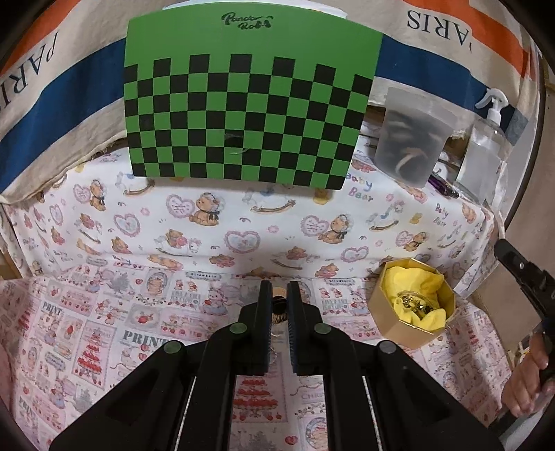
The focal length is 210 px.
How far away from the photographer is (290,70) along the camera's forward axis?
103 millimetres

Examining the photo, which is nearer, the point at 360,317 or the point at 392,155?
the point at 392,155

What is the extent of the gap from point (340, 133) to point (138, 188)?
7.20 inches

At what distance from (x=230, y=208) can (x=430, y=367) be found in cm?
29.7

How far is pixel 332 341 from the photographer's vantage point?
0.069 m

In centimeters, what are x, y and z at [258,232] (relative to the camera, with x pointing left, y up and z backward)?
(1.7, -0.1, -21.2)

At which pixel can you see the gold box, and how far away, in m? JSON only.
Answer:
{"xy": [410, 312], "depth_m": 0.195}

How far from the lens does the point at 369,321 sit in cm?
22.7

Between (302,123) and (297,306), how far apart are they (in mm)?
112

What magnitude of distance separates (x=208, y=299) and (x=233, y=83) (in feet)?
0.688

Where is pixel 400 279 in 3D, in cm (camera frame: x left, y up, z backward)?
(-17.1, -6.5, -25.2)

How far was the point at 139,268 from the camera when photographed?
9.31 inches

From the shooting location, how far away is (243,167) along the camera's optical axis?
0.148m

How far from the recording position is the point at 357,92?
112mm

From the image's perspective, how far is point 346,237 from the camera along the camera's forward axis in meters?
0.225

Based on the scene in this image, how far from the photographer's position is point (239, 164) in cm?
14.7

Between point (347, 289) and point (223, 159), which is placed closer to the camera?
point (223, 159)

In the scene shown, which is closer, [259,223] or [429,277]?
[259,223]
